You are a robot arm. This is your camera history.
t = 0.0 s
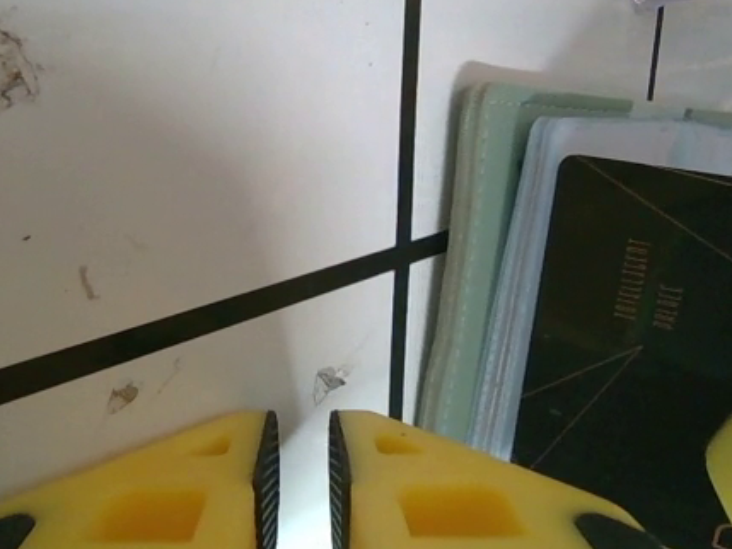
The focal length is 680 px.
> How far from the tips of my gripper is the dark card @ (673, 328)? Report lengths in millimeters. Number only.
68
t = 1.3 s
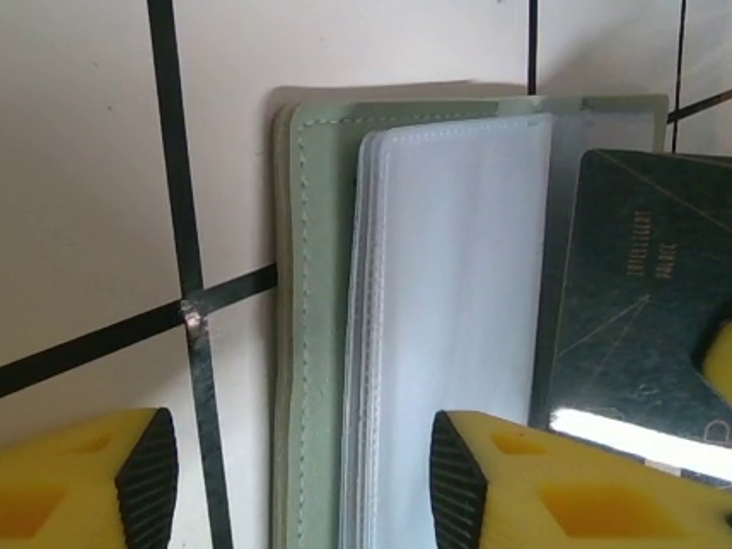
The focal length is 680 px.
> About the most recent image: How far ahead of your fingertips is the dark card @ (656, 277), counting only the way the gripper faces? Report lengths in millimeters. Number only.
59
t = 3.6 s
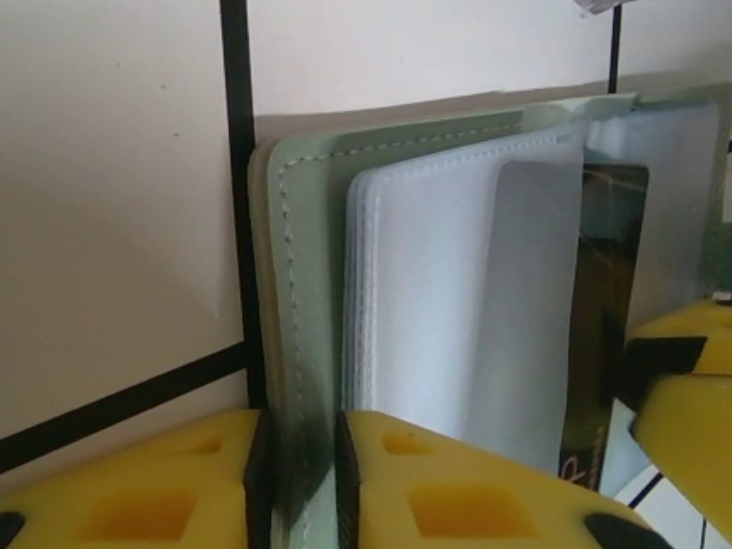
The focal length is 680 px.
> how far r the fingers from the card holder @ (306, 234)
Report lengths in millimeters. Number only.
29
